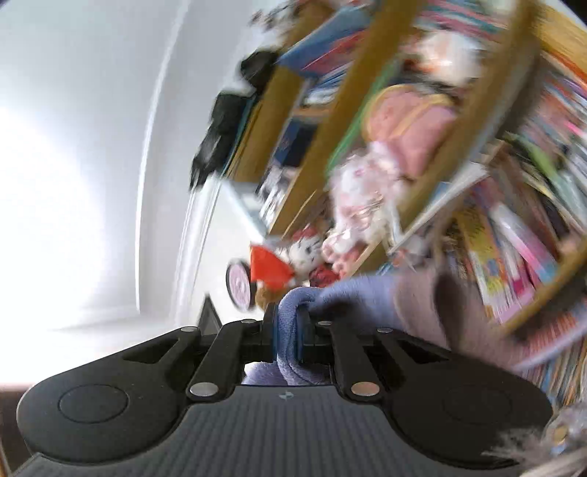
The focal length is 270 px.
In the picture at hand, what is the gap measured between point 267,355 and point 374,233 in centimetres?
45.7

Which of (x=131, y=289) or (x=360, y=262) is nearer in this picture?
(x=360, y=262)

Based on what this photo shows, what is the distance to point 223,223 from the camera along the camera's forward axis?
5.467 ft

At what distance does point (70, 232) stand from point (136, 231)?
0.45 m

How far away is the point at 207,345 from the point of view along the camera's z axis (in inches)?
3.09

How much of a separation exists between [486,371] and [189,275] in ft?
7.30

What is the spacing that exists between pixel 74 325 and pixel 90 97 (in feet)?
6.37

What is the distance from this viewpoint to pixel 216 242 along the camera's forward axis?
5.800ft

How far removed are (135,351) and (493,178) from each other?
52.3cm

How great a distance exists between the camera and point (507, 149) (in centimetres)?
33.1

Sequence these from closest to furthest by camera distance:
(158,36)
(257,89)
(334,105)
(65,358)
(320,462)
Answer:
(320,462), (334,105), (257,89), (158,36), (65,358)

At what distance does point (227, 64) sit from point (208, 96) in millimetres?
187

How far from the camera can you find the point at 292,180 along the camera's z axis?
0.66 meters

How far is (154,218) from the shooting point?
1609 mm

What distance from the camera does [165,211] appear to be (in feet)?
5.29

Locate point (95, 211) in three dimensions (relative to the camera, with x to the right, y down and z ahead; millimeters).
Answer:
(-1093, -193, 1316)

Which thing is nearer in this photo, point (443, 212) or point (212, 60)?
point (443, 212)

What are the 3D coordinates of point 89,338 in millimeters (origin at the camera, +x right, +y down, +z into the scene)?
(-1769, 858, 1929)

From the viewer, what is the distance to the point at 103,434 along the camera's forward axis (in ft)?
0.12

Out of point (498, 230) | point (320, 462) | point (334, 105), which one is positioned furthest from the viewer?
point (334, 105)

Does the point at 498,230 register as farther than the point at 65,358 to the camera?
No

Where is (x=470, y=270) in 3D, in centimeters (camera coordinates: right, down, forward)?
(34.9, 5.0, 42.3)

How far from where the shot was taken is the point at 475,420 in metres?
0.04
